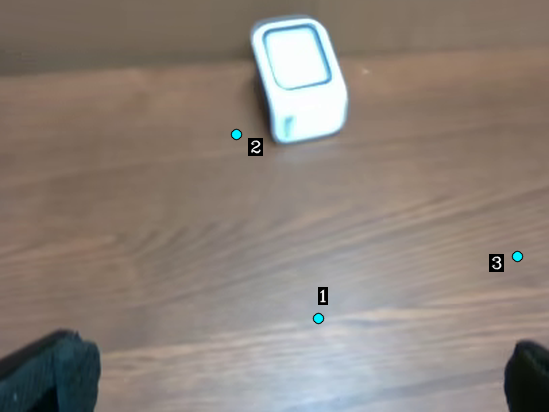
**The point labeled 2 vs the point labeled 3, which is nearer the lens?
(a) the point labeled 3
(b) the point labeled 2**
(a)

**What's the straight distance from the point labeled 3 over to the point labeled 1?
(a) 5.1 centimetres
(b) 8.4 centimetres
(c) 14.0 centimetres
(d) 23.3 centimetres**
(d)

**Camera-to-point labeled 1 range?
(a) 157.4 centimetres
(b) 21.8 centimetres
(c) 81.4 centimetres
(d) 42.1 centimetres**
(d)

